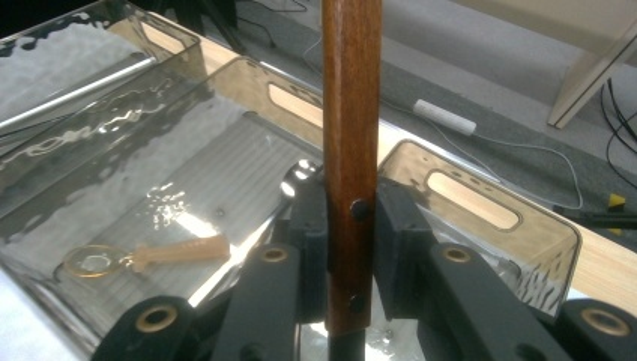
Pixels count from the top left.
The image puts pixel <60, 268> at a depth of 278 mm.
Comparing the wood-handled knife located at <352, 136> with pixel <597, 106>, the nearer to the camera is the wood-handled knife located at <352, 136>.
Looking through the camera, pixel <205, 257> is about 291 mm away.
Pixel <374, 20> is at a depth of 74 mm.
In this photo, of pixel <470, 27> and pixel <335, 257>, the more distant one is pixel <470, 27>.
